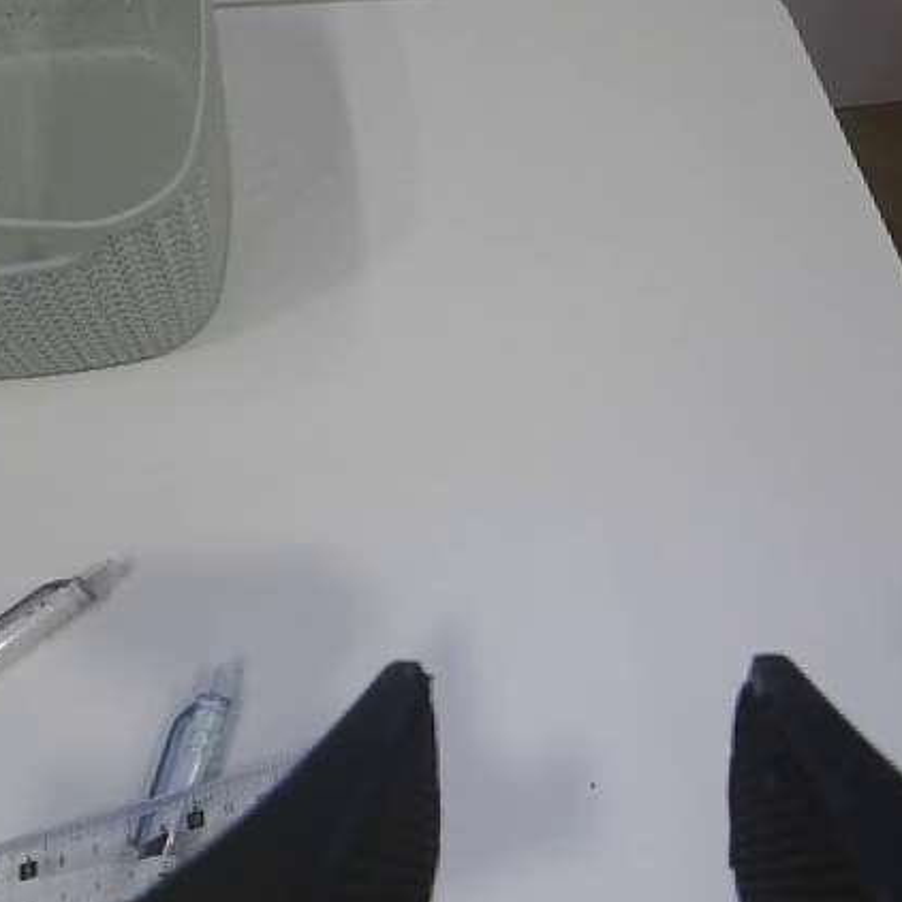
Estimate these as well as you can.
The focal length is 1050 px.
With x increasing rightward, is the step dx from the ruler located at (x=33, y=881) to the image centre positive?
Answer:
yes
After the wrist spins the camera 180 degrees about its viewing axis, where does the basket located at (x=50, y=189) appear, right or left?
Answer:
right
